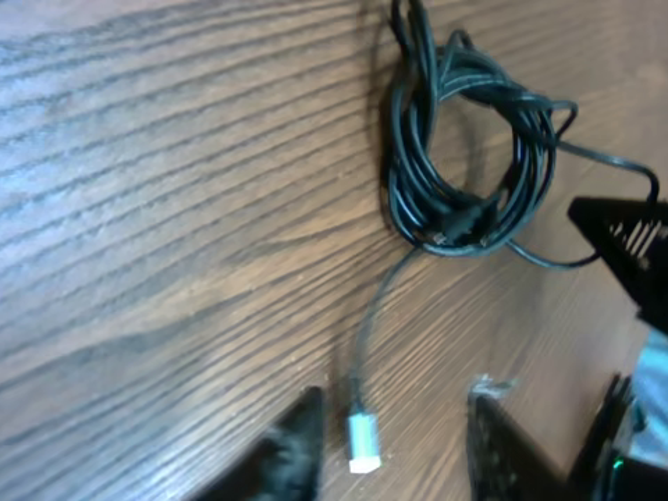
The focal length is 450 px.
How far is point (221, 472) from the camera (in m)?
0.162
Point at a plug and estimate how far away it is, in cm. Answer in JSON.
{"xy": [365, 461], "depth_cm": 20.7}
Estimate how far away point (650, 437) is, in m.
1.087
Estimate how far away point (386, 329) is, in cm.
22.8
